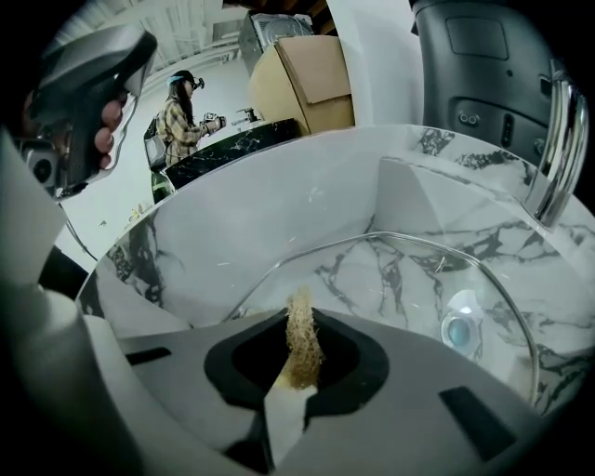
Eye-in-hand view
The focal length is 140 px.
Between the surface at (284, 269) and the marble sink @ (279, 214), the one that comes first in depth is the marble sink @ (279, 214).
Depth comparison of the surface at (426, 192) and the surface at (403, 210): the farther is the surface at (403, 210).
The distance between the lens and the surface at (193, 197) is 8.3 cm.
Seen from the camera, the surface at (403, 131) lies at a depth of 14.3 cm.
